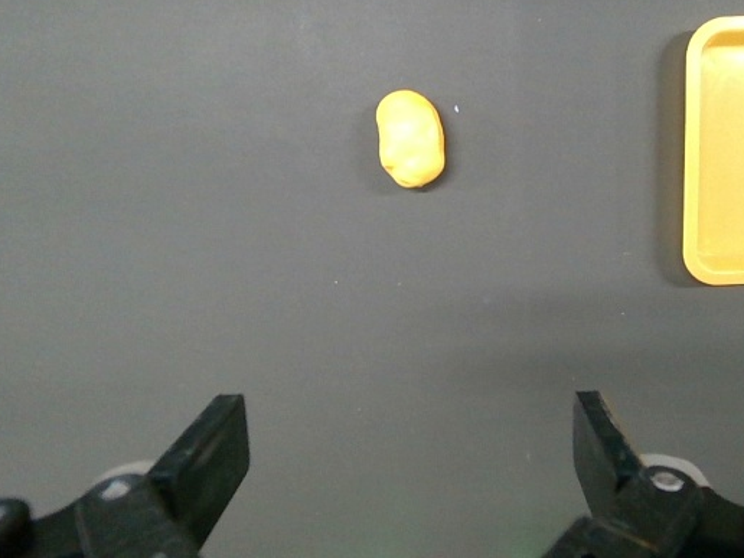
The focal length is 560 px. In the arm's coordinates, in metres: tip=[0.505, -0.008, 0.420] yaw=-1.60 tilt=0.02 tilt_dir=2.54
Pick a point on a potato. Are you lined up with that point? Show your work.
Potato: pixel (410, 139)
Spot straight below the gripper: (441, 235)
Offset right in the image ≈ -0.027 m
Offset up in the image ≈ 0.099 m
Image right, in the arm's axes = (cos(yaw), sin(yaw)) = (cos(-1.60), sin(-1.60)) = (-0.029, -1.000)
Image up, in the arm's axes = (-sin(yaw), cos(yaw)) = (1.000, -0.029)
Move = offset right × image right + offset up × image up = -0.027 × (-0.029, -1.000) + 0.099 × (1.000, -0.029) = (0.100, 0.024) m
New position = tip + move = (0.505, -0.008) + (0.100, 0.024) = (0.605, 0.016) m
Length of the move = √(0.100² + 0.024²) = 0.103 m
Lined up (within 0.02 m)? 0.103 ≥ 0.02, so no
